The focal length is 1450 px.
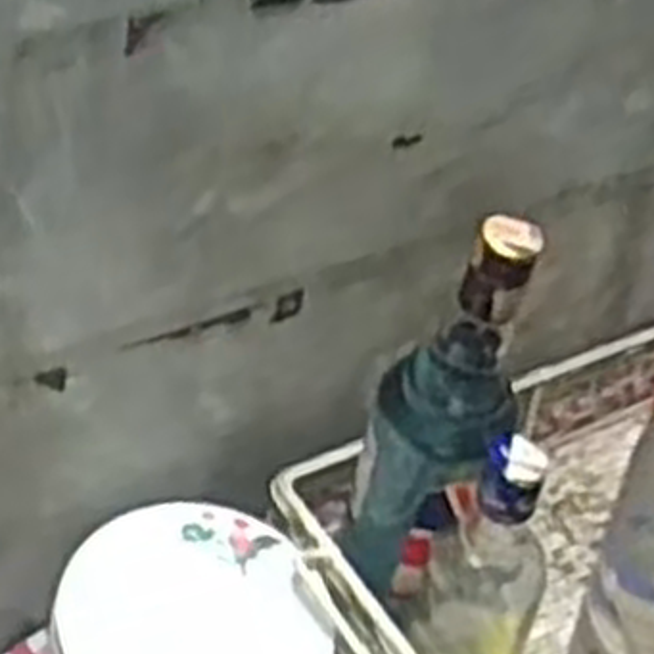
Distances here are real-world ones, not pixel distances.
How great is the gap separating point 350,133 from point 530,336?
10.61 inches

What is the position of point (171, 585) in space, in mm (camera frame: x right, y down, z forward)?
(-88, 146, 818)

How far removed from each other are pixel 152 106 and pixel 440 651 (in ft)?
1.131

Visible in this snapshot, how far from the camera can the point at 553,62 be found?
2.640 ft

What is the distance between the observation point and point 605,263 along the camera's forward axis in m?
0.974

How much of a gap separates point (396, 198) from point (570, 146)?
4.75 inches

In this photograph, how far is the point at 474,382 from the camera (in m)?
0.765

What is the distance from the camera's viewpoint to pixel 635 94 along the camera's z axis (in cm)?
86.4

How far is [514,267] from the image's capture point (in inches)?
27.76

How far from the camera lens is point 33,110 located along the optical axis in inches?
24.52

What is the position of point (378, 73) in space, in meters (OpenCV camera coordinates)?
(0.026, -0.127, 0.731)

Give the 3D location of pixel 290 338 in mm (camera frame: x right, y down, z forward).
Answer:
(-21, 6, 838)

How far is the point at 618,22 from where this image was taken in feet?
2.664

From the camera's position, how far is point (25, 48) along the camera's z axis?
0.599 metres

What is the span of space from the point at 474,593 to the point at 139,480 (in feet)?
0.663

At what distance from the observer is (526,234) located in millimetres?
703
